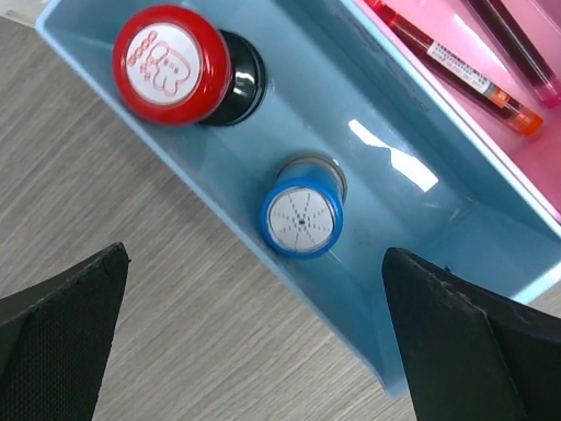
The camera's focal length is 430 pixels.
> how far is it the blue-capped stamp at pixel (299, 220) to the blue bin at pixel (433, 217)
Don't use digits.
Three inches
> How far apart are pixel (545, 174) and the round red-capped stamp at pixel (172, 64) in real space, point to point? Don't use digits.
Six inches
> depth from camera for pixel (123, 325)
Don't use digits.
Nine inches
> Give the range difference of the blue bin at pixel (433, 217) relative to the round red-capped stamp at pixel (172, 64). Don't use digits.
Three inches
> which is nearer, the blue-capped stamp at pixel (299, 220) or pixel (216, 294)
The blue-capped stamp at pixel (299, 220)
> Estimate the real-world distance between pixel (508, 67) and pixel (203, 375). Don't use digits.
Eight inches
